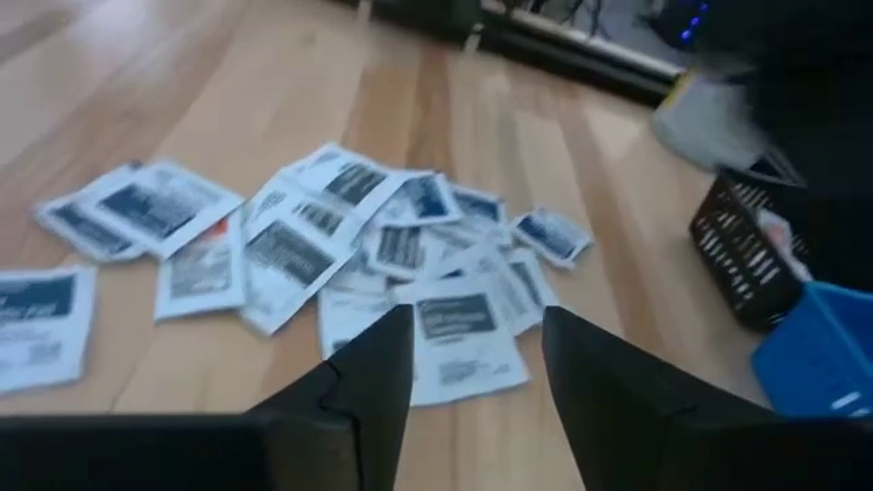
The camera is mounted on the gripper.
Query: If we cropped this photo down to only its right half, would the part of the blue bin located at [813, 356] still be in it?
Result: yes
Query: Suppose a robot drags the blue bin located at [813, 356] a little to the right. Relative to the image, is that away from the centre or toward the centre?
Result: away from the centre
